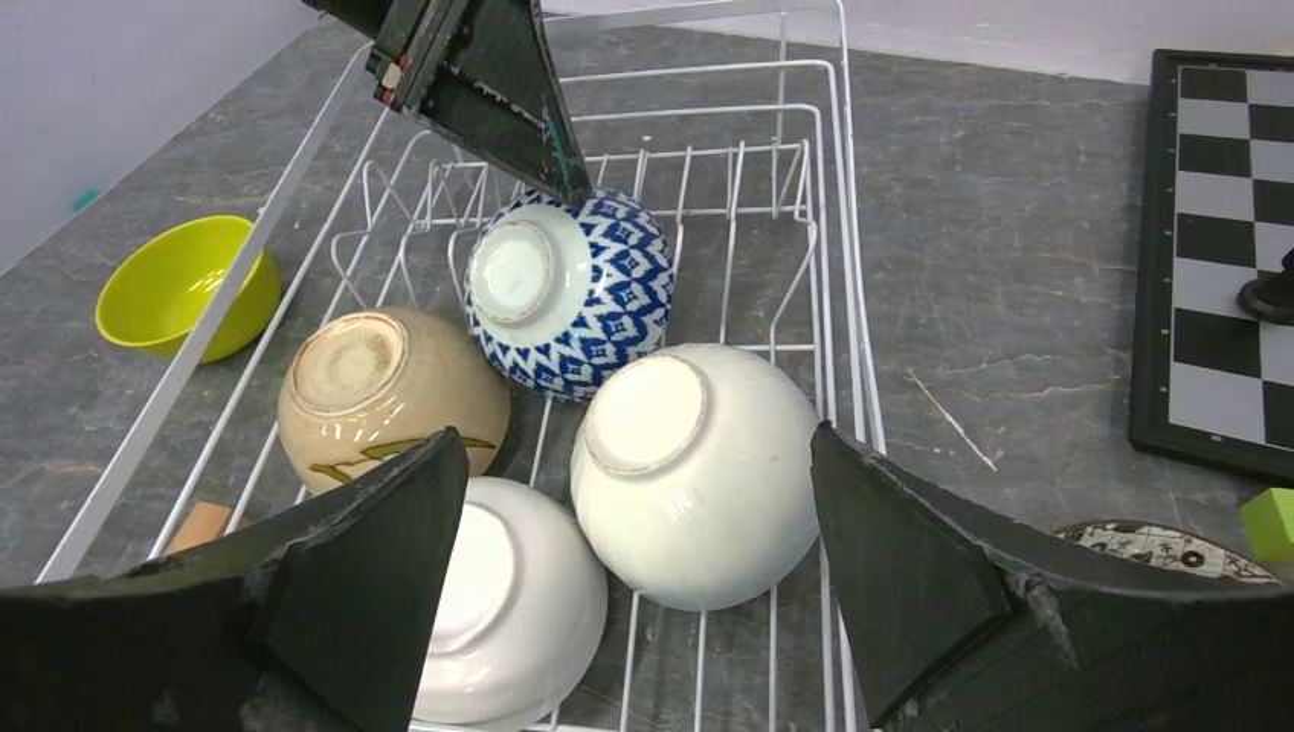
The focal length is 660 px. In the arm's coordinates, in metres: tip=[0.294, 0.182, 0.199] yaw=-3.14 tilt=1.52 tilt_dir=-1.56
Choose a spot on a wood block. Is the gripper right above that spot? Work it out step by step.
Wood block: pixel (208, 519)
Spot straight below the gripper: (692, 608)
Gap right in the picture ≈ -0.263 m
Gap up in the picture ≈ 0.066 m
Picture right, in the arm's axes = (cos(yaw), sin(yaw)) = (cos(-3.14), sin(-3.14)) = (-1.000, -0.002)
Picture up, in the arm's axes = (-sin(yaw), cos(yaw)) = (0.002, -1.000)
Move = gap right · picture right + gap up · picture up = -0.263 · (-1.000, -0.002) + 0.066 · (0.002, -1.000) = (0.263, -0.065) m
Target = tip + move = (0.294, 0.182) + (0.263, -0.065) = (0.557, 0.117) m
Length of the move = √(0.263² + (-0.065)²) = 0.271 m
Lined up (within 0.02 m)? 0.271 ≥ 0.02, so no
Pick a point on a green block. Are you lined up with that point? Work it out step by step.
Green block: pixel (1268, 511)
Spot straight below the gripper: (692, 608)
Gap right in the picture ≈ 0.242 m
Gap up in the picture ≈ 0.041 m
Picture right, in the arm's axes = (cos(yaw), sin(yaw)) = (cos(-3.14), sin(-3.14)) = (-1.000, -0.002)
Picture up, in the arm's axes = (-sin(yaw), cos(yaw)) = (0.002, -1.000)
Move = gap right · picture right + gap up · picture up = 0.242 · (-1.000, -0.002) + 0.041 · (0.002, -1.000) = (-0.242, -0.041) m
Target = tip + move = (0.294, 0.182) + (-0.242, -0.041) = (0.052, 0.141) m
Length of the move = √((-0.242)² + (-0.041)²) = 0.245 m
Lined up (within 0.02 m)? 0.245 ≥ 0.02, so no
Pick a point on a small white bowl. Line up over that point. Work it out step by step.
Small white bowl: pixel (688, 456)
Spot straight below the gripper: (692, 608)
Gap right in the picture ≈ 0.004 m
Gap up in the picture ≈ 0.043 m
Picture right, in the arm's axes = (cos(yaw), sin(yaw)) = (cos(-3.14), sin(-3.14)) = (-1.000, -0.002)
Picture up, in the arm's axes = (-sin(yaw), cos(yaw)) = (0.002, -1.000)
Move = gap right · picture right + gap up · picture up = 0.004 · (-1.000, -0.002) + 0.043 · (0.002, -1.000) = (-0.004, -0.043) m
Target = tip + move = (0.294, 0.182) + (-0.004, -0.043) = (0.290, 0.139) m
Length of the move = √((-0.004)² + (-0.043)²) = 0.043 m
Already lined up (within 0.02 m)? 0.043 ≥ 0.02, so no
